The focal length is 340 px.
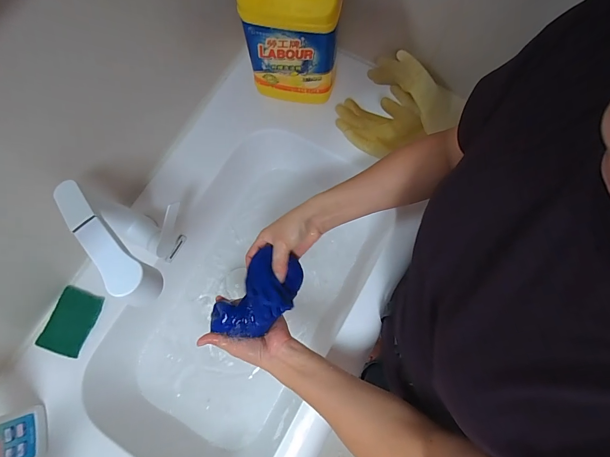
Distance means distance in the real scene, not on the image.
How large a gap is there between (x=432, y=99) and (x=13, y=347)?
915 mm

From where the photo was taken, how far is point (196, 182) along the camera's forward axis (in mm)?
626

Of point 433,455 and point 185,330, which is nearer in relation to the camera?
point 433,455

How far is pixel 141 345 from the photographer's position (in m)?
0.63

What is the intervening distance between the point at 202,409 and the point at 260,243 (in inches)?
13.97

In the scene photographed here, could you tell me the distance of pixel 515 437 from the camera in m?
0.21

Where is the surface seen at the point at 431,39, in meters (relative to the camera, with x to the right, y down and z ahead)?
(0.200, -0.300, 0.533)

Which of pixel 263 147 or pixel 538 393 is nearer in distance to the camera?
pixel 538 393

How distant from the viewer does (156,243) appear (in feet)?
1.67

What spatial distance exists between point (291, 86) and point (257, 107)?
0.288 feet

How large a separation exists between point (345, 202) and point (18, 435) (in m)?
0.55

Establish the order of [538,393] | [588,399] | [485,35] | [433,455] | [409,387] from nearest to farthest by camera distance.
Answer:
[588,399] → [538,393] → [433,455] → [409,387] → [485,35]

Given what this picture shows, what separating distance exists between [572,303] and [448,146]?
0.953ft

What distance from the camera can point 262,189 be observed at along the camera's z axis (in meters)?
0.70

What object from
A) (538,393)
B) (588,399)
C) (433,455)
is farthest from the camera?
(433,455)

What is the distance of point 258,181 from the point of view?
692 mm

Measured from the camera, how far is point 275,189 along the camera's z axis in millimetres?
715

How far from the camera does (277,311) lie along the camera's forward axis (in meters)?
0.48

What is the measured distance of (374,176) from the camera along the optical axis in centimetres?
48.1

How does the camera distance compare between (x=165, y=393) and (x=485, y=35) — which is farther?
(x=165, y=393)

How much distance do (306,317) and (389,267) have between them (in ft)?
0.66

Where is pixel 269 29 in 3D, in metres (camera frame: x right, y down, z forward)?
(-0.051, -0.286, 0.483)

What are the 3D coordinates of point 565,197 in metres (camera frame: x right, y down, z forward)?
(0.163, -0.020, 0.211)
